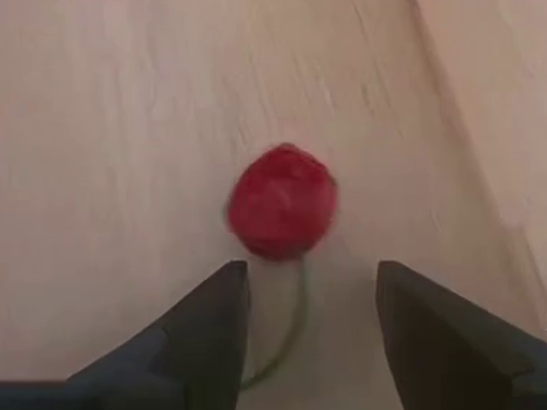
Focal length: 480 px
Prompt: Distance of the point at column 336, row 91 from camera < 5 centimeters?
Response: no

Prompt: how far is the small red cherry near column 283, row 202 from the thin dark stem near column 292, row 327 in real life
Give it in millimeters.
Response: 29

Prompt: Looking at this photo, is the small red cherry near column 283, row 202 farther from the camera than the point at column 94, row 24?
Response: no

